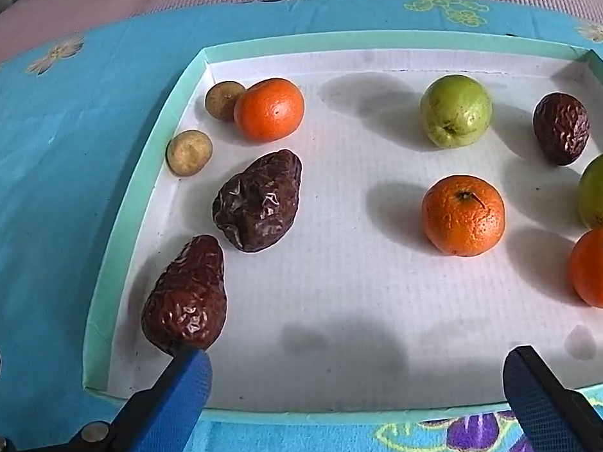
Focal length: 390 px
Along the camera's depth axis, is the wrinkled dark date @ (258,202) farther or closer than the shallow teal-rimmed tray @ (361,83)?
A) farther
B) closer
-> B)
if the fingers only open to 0.7 inches, is the wrinkled dark date narrow enough for them?
A) Yes
B) No
-> B)
Judging by the image, which way, down or up, should the wrinkled dark date go to reach the shallow teal-rimmed tray @ (361,83)?
A) down
B) up
-> B)
Compared with the shallow teal-rimmed tray @ (361,83), is the wrinkled dark date further right or left in the photo?
A) left
B) right
-> A)
